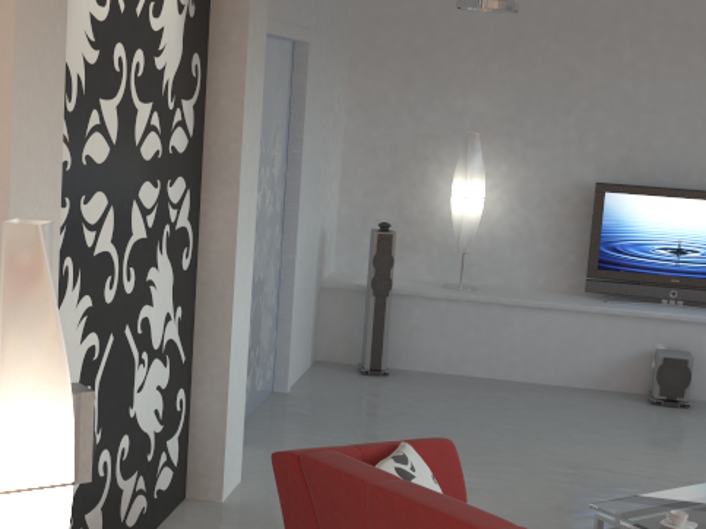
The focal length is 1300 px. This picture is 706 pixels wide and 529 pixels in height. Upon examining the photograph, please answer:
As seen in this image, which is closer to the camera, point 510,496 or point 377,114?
point 510,496

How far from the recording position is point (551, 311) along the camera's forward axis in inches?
396

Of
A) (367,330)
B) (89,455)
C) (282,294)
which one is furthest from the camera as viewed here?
(367,330)

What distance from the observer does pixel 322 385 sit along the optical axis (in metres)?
9.56

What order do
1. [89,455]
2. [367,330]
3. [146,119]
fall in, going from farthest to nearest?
[367,330] > [146,119] > [89,455]

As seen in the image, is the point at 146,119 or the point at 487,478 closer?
the point at 146,119

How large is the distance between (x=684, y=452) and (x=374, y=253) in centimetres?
277

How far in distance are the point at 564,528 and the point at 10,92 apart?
4.13 meters

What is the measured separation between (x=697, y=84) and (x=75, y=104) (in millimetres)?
6697

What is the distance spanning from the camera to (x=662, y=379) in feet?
31.7

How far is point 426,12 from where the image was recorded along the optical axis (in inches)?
414

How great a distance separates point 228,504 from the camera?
22.1 ft

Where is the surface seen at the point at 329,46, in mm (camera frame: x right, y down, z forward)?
(-178, -1638, 9768)

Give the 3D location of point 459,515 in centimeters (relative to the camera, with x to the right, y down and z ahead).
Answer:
(37, 88, 455)

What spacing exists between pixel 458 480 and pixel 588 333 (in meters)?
4.57

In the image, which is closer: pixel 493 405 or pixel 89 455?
pixel 89 455

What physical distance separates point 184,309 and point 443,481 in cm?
165

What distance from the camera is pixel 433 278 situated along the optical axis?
10.8 meters

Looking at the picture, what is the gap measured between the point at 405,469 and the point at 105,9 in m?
2.17

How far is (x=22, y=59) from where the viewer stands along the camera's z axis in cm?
377

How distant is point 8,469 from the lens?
347 centimetres

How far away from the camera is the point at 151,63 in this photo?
5.59 meters

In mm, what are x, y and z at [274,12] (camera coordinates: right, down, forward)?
(-477, -1517, 7832)
